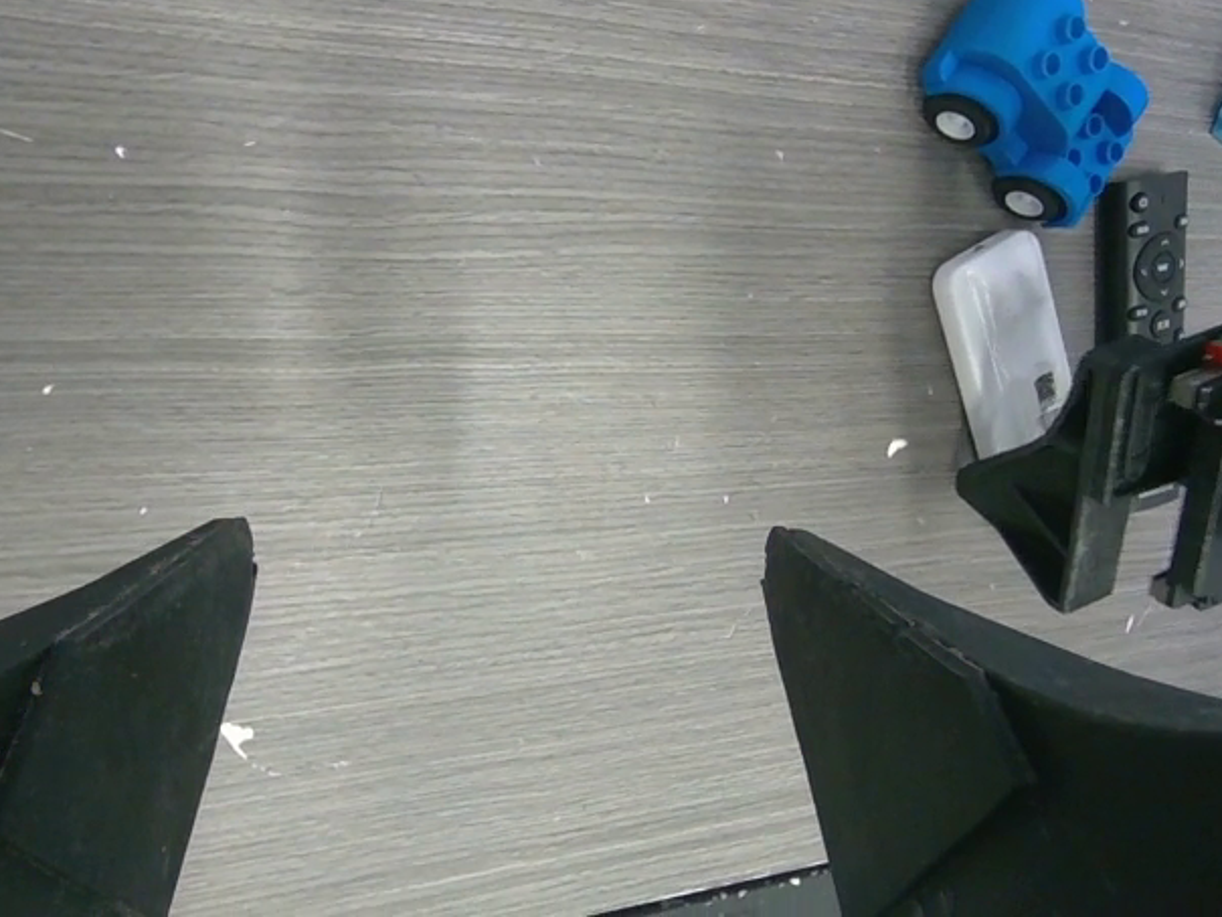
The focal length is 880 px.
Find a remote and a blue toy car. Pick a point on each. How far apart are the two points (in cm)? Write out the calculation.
Remote: pixel (1144, 199), depth ~ 36.9 cm
Blue toy car: pixel (1030, 96), depth ~ 31.5 cm
Gap in the image plane ~ 8.3 cm
Depth gap = 36.9 - 31.5 = 5.4 cm
Total distance = sqrt(gap in the image plane**2 + depth gap**2) = sqrt(8.3**2 + 5.4**2) = 9.9 cm
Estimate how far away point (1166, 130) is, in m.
0.386
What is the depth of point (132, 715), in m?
0.103
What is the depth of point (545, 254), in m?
0.301
